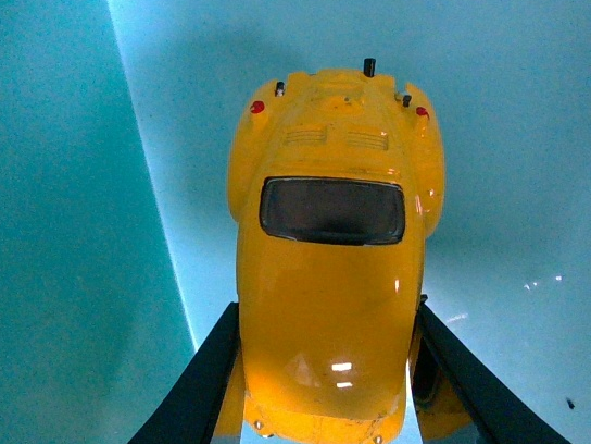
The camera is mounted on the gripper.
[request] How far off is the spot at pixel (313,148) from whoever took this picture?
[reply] Maybe 82 millimeters.
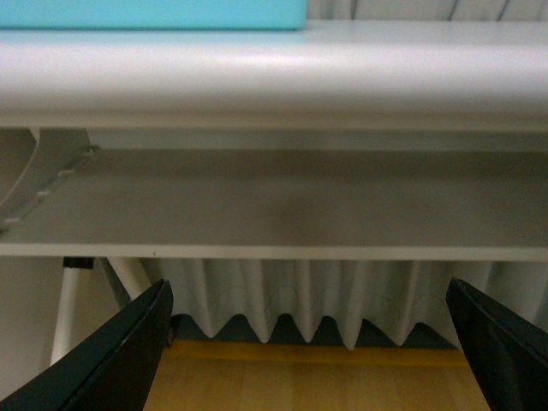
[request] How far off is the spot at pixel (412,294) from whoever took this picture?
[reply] Maybe 767 millimeters.
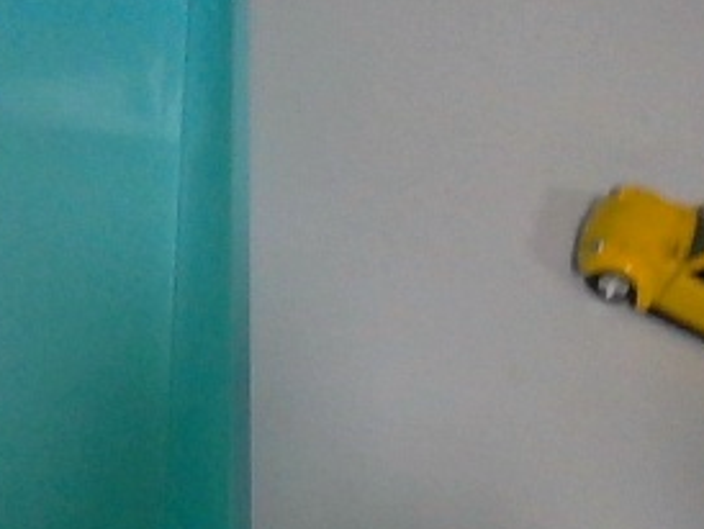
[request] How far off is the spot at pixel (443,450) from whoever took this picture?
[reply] Maybe 335 millimeters.
